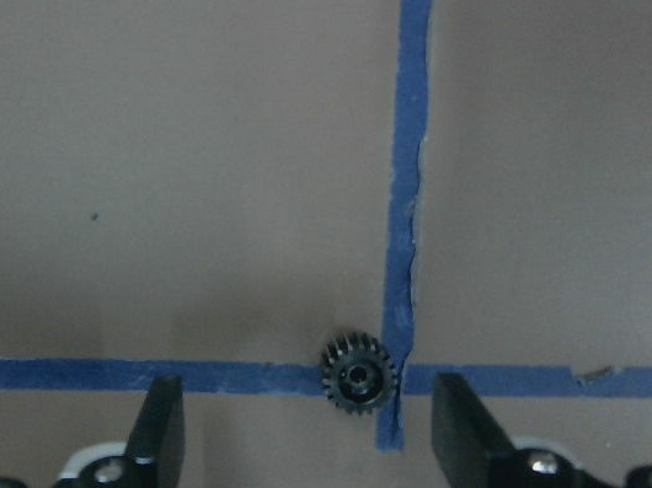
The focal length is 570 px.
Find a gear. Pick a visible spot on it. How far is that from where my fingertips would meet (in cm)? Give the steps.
Where the fingertips would meet: at (305, 399), depth ≈ 16.0 cm
Gear: at (358, 368), depth ≈ 17.0 cm
Forward = object depth - fingertip depth = 17.0 - 16.0 = 1.0 cm
Right of the fingertips ≈ 1.7 cm
Down from the fingertips ≈ -0.6 cm
Distance = sqrt(forward^2 + right^2 + down^2) = sqrt(1.0^2 + 1.7^2 + (-0.6)^2) = 2.1 cm
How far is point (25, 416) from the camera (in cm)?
17.5
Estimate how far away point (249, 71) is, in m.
0.167
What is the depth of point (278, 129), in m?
0.169
